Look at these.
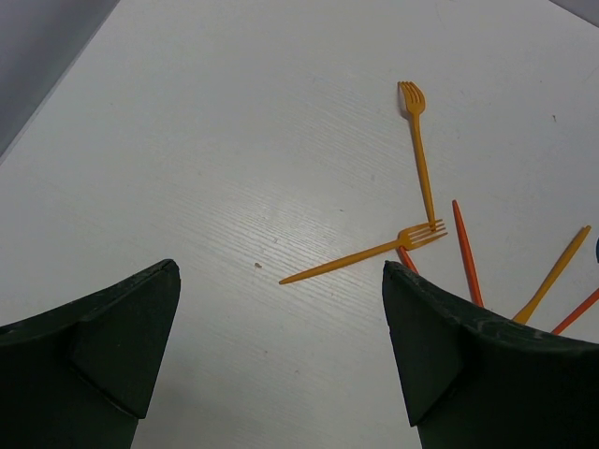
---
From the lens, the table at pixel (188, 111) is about 14.5 inches away.
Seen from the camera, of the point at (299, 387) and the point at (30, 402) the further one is the point at (299, 387).
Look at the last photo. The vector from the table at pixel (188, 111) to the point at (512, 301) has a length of 15.4 inches.
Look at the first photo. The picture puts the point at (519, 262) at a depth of 15.6 inches.
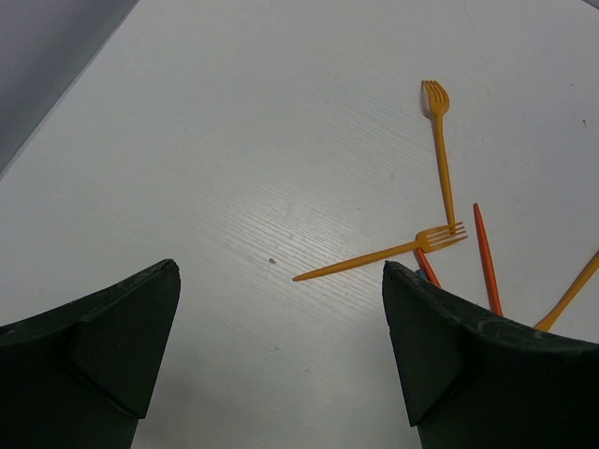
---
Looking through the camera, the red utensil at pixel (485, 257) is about 14.7 inches away.
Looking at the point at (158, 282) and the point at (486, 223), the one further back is the point at (486, 223).
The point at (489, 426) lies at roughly 2.8 inches from the camera.
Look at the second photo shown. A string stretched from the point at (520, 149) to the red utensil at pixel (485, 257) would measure 5.4 inches.
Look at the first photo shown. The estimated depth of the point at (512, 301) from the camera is 15.2 inches.
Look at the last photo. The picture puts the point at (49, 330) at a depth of 3.0 inches.
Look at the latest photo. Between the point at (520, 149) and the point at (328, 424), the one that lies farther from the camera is the point at (520, 149).
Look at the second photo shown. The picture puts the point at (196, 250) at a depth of 13.3 inches.
